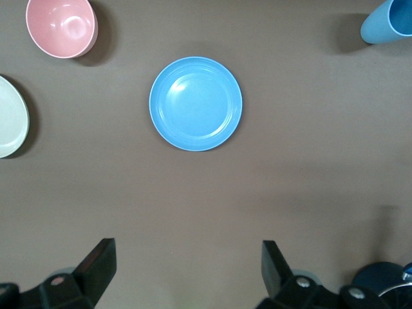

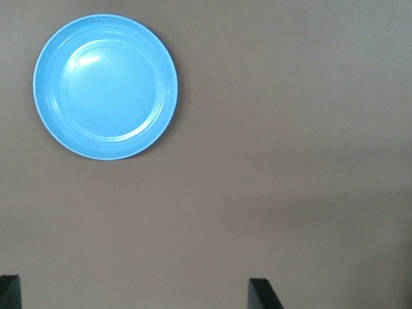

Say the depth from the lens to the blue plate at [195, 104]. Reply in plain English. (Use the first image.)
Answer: The photo places the blue plate at [195, 104] at a depth of 54.8 centimetres.
